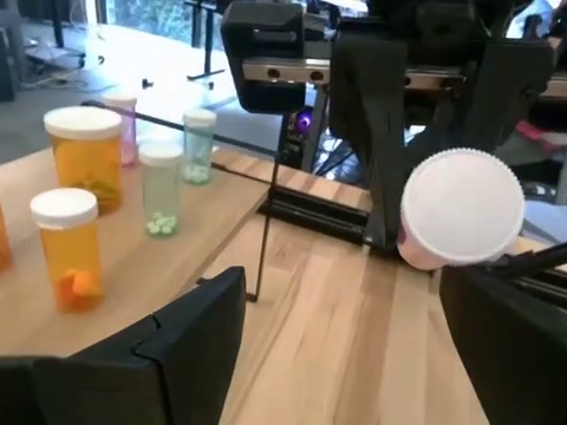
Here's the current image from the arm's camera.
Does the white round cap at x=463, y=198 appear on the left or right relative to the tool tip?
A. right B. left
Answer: A
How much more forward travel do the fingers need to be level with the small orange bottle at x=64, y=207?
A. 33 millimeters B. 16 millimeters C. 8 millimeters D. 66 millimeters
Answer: D
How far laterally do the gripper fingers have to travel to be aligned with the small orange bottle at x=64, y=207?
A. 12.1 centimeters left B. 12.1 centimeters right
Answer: A
